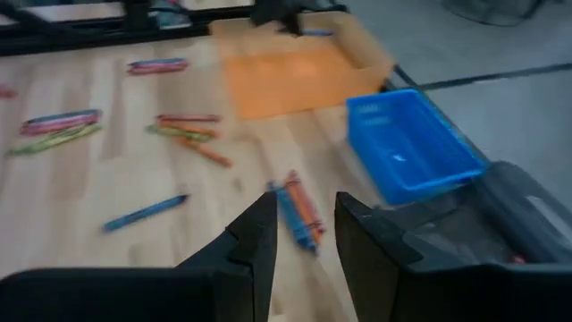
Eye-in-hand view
Q1. Give me the range from the camera to pixel column 557, row 80. Give it in inches. Round it.
A1. 84

Q2. Could you tell me how far apart pixel column 44, row 239 and pixel column 214, row 143 really are (inches)? Round it.
A2. 8

Q3. Tell me if pixel column 500, row 236 is nearer to the camera than 6 in. Answer yes or no.
A3. No.

Q4. How far into the scene is pixel column 534, row 260, counting from the camera (inches)? Round it.
A4. 12

Q5. What's the range from the camera to pixel column 44, row 239 (inches)? Round it.
A5. 12

Q6. From this vantage point, how far off is pixel column 382, row 274 (inches)? Round it.
A6. 3

